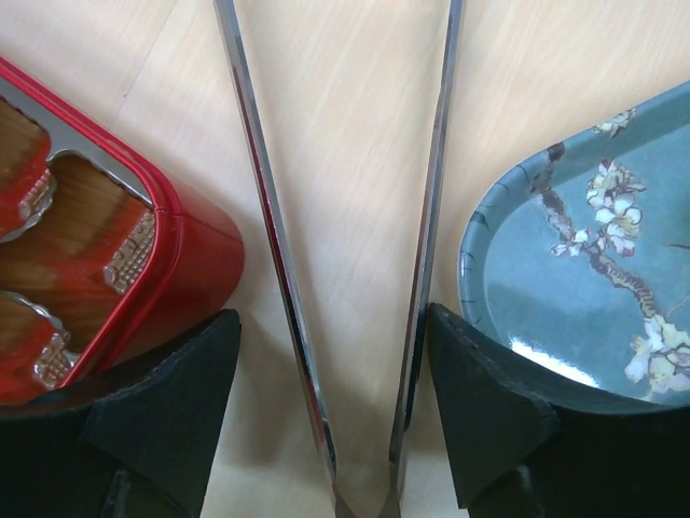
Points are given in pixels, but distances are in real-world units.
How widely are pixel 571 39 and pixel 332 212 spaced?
112mm

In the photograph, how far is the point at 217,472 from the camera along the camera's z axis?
0.152 m

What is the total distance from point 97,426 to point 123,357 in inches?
1.95

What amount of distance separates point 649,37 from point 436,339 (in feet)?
0.461

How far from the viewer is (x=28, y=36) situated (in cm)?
17.8

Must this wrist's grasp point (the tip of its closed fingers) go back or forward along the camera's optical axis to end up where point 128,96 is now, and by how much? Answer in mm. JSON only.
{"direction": "forward", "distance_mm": 22}

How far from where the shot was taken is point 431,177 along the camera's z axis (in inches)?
6.23

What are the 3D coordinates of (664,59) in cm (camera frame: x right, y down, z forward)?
(11.8, -7.5, 15.6)

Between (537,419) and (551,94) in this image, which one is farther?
(551,94)

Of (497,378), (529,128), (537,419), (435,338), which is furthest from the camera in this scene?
(529,128)

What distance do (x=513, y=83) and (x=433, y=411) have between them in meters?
0.125

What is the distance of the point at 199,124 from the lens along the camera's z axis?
0.551 ft

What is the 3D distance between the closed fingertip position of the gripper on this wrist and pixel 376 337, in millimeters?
18

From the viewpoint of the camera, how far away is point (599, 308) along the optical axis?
0.144 m

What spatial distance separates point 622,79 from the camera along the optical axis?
157mm

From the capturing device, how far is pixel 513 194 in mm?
142

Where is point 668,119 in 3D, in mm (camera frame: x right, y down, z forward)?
(110, -48, 143)

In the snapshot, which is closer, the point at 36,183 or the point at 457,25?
the point at 36,183

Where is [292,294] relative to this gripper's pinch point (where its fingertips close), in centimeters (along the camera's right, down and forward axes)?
(-1.5, -0.7, 0.8)

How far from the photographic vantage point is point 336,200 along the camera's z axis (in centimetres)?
16.0

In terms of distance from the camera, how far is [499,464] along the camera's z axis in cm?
7.8

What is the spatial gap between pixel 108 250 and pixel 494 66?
0.155m

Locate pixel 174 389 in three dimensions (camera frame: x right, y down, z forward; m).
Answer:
(-0.038, 0.028, 0.092)

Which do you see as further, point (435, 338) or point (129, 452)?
point (435, 338)

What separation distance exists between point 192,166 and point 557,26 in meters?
0.151

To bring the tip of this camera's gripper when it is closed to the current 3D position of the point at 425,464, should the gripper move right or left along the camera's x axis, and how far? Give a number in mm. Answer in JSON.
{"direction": "right", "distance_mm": 32}

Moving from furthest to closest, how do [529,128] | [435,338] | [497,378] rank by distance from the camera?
[529,128] → [435,338] → [497,378]
